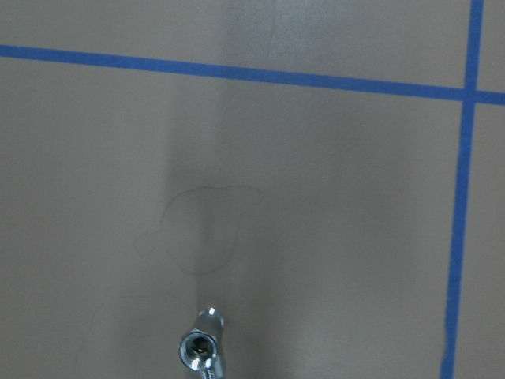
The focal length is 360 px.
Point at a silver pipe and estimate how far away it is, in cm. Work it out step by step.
Position in the image: (200, 351)
Opposite edges: (180, 343), (219, 343)
Span in pixels = 219 − 180 = 39 px
Real span ≈ 2.4 cm
Distance = focal length × real span ÷ span in pixels = 360 × 2.4 ÷ 39 = 22.2 cm
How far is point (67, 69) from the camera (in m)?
0.29
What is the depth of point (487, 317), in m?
0.28
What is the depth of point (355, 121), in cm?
28.5
